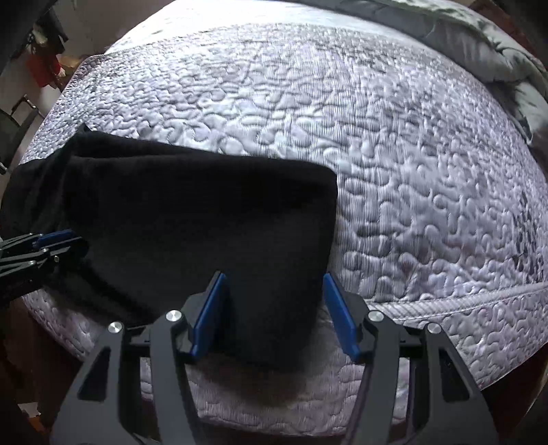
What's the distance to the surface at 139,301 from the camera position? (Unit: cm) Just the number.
13.1
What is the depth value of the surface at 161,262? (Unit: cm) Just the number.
14.3
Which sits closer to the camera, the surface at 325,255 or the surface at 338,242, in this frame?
surface at 325,255
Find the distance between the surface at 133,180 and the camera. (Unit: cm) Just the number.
15.3
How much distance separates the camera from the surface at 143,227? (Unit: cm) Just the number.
15.0
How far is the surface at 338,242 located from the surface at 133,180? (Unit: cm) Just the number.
18.4
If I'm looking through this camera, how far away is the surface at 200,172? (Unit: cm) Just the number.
15.0
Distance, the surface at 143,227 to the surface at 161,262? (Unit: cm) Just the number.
3.5
